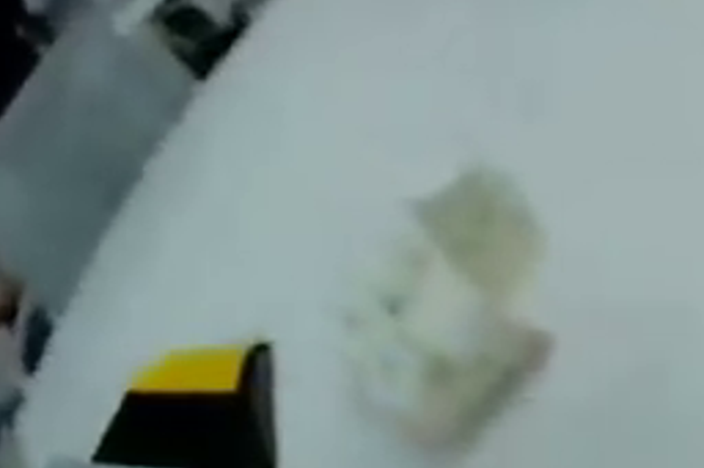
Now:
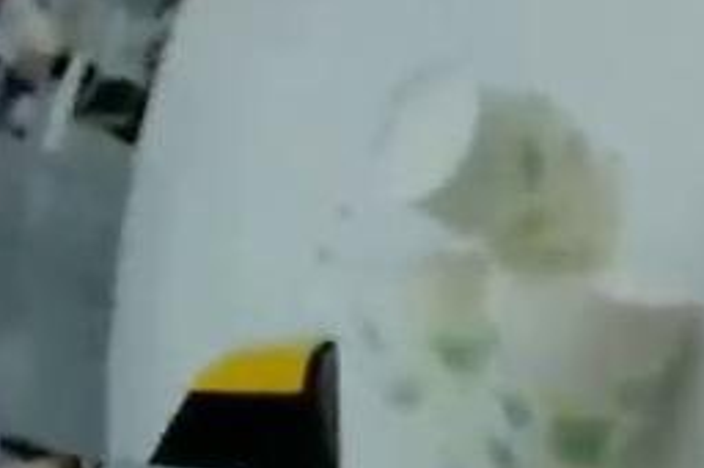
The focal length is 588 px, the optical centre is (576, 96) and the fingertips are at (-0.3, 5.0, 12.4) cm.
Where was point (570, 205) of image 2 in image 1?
[500, 248]
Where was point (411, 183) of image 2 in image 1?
[410, 190]
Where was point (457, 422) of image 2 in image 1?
[372, 345]
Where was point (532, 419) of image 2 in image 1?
[418, 353]
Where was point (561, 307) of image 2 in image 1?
[467, 302]
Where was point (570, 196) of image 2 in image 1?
[502, 244]
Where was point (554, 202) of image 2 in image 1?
[491, 242]
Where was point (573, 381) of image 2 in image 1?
[455, 344]
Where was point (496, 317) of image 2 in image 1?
[426, 290]
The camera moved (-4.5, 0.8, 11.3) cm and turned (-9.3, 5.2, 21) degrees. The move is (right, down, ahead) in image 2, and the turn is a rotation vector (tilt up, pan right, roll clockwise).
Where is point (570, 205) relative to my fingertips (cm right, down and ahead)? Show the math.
In image 1: (500, 248)
Lens distortion: small
Corrected for the turn = (500, 248) rotated by (9.3, -5.2, -21) degrees = (491, 179)
Shift in x = 491 − 570 = -79 px
Pixels from centre = 491 − 576 = -85 px
Depth = (focal length × move right − pixels from centre × move ahead) ÷ shift = (588 × (-4.5) − (-85) × 11.3) ÷ (-79) = (-2646 − (-960.5)) ÷ (-79) = -1685.5 ÷ (-79) = 21.3 cm
Right of the camera = (x − centre x) × depth ÷ focal length = (570 − 576) × 21.3 ÷ 588 = -0.2 cm
Down from the camera = (y − centre y) × depth ÷ focal length = (205 − 96) × 21.3 ÷ 588 = 3.9 cm
From the fingertips = (right, down, depth) − fingertips = (-0.2, 3.9, 21.3) − (-0.3, 5.0, 12.4) = (0.1, -1.1, 8.9) cm
Between the fingers? no
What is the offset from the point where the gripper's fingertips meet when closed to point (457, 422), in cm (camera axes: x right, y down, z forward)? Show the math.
In image 1: (372, 345)
Lens distortion: large, but it has little effect on this depth
Corrected for the turn = (372, 345) rotated by (9.3, -5.2, -21) degrees = (410, 309)
Shift in y = 309 − 422 = -113 px
Pixels from centre = 309 − 96 = 213 px
Depth = (focal length × move down − pixels from centre × move ahead) ÷ shift = (588 × 0.8 − 213 × 11.3) ÷ (-113) = (470.4 − 2406.9) ÷ (-113) = -1936.5 ÷ (-113) = 17.1 cm
Right of the camera ≈ -4.0 cm
Down from the camera ≈ 10.8 cm
From the fingertips = (right, down, depth) − fingertips = (-4.0, 10.8, 17.1) − (-0.3, 5.0, 12.4) = (-3.7, 5.8, 4.7) cm
Between the fingers? no
